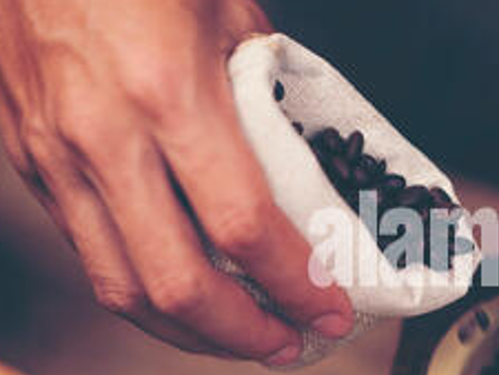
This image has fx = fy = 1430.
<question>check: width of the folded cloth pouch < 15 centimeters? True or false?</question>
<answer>True.</answer>
